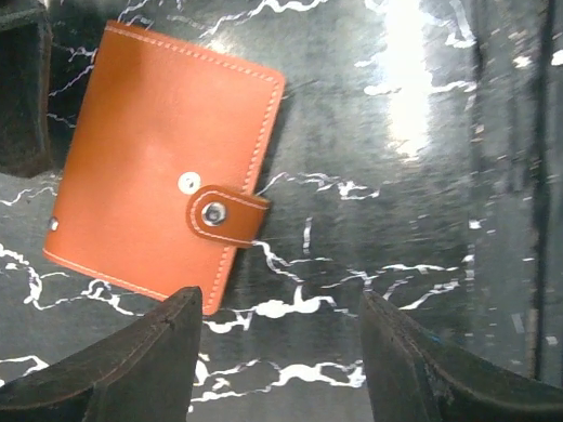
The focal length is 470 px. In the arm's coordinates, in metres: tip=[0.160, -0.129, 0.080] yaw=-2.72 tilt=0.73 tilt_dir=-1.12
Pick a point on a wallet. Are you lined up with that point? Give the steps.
Wallet: at (157, 214)
Where the gripper would land if lowered straight down: (283, 263)
Error right in the image: about -0.052 m
Error up in the image: about 0.023 m
Image right, in the arm's axes = (cos(yaw), sin(yaw)) = (cos(-2.72), sin(-2.72)) = (-0.912, -0.409)
Image up, in the arm's axes = (-sin(yaw), cos(yaw)) = (0.409, -0.912)
Move = error right * image right + error up * image up = -0.052 * (-0.912, -0.409) + 0.023 * (0.409, -0.912) = (0.057, 0.000) m
Target = tip + move = (0.160, -0.129) + (0.057, 0.000) = (0.217, -0.129) m
Length of the move = sqrt(0.057^2 + 0.000^2) = 0.057 m
Lined up (within 0.02 m)? 0.057 >= 0.02, so no
